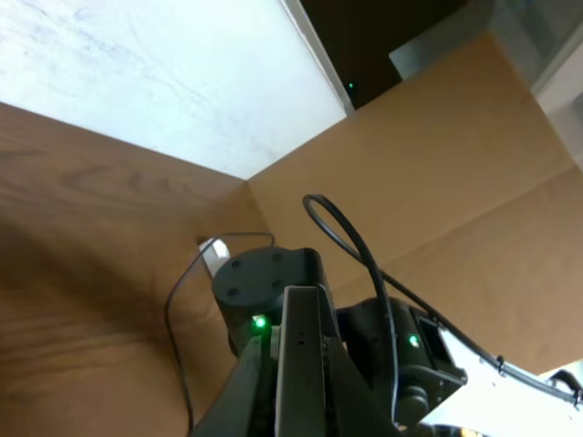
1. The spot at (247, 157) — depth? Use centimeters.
Approximately 103.6 centimeters
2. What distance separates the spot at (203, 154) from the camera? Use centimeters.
Approximately 91.4 centimeters
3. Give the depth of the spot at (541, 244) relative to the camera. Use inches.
Approximately 35.4 inches
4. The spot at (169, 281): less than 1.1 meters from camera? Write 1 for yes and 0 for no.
1
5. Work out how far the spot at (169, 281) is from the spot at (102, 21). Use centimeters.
Approximately 36.8 centimeters
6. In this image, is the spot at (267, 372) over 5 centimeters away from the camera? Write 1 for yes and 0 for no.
1
